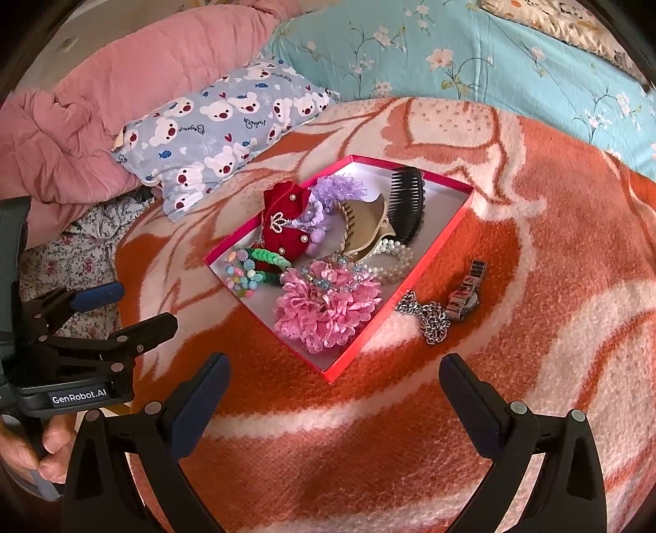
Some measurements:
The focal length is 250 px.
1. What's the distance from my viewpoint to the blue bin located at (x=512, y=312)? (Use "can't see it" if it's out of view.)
can't see it
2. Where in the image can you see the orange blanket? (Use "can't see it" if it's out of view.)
(x=533, y=230)
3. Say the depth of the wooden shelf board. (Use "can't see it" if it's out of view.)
can't see it
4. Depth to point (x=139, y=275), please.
0.359 meters.
